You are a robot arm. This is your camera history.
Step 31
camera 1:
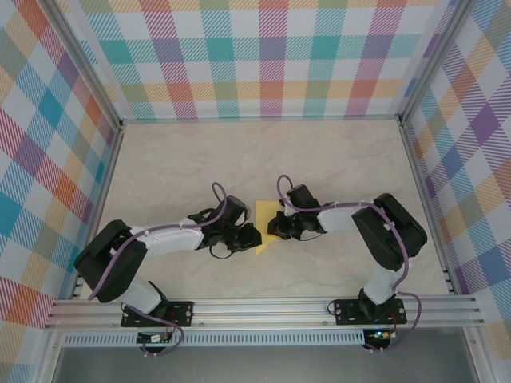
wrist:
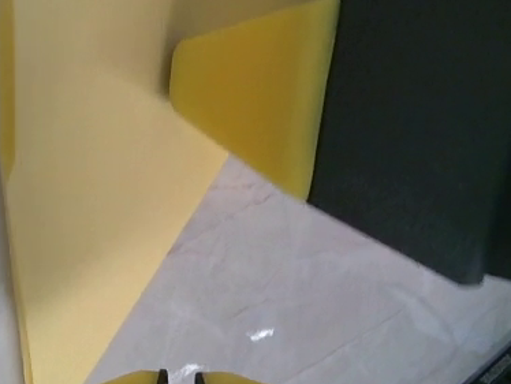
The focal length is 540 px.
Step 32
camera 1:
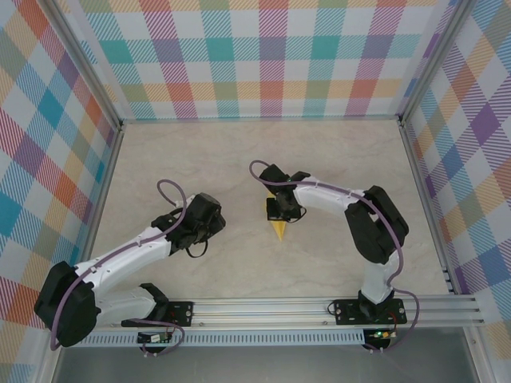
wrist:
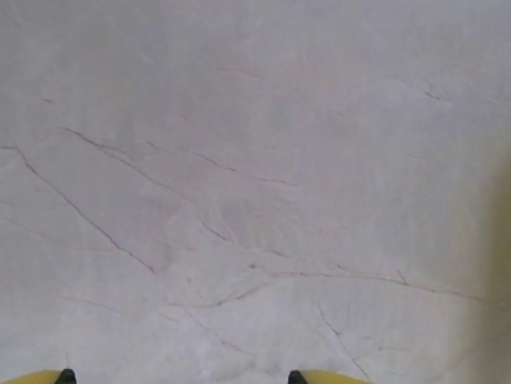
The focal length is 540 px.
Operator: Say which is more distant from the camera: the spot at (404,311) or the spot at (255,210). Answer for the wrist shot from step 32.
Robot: spot at (404,311)
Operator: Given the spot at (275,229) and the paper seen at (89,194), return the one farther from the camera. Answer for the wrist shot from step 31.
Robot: spot at (275,229)
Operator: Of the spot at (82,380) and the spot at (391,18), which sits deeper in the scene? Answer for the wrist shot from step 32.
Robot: spot at (391,18)
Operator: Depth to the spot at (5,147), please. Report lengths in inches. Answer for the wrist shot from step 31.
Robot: 3.6
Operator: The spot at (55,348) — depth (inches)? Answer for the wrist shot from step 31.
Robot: 4.5
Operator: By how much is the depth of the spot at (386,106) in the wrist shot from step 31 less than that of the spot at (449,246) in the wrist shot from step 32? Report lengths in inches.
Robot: 6.2
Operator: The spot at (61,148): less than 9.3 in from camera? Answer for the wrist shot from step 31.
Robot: Yes
